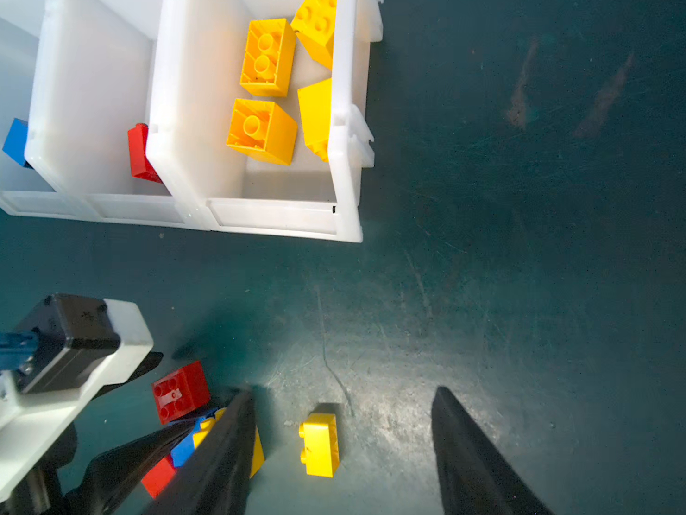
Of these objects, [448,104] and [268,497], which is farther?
[268,497]

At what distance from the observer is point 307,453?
22.5cm

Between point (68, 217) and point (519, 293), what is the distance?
14.34 inches

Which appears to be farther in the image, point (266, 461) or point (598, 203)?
point (266, 461)

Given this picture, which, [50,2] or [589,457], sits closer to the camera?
[589,457]

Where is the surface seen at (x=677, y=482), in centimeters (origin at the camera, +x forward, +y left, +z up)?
(18.2, -18.0, -11.3)

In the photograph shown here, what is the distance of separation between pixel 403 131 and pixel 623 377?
193mm

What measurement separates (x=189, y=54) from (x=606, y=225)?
27.6cm

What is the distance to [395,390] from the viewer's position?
22.3 cm

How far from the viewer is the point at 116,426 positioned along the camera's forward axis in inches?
11.53

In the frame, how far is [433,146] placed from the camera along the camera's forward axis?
0.22 meters

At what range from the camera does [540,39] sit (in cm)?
19.8

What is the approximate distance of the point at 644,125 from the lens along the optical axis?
0.18 meters

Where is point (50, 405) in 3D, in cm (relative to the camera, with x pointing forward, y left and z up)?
(15.8, 14.6, -6.9)

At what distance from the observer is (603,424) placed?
191 mm

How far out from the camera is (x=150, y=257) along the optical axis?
0.29 m

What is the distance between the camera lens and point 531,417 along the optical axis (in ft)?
0.66

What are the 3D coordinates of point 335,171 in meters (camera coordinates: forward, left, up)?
(0.167, 0.004, 0.044)

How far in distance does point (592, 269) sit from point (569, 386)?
0.07 m

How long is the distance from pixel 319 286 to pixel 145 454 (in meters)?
0.15

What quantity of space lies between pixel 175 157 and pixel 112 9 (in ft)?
0.58
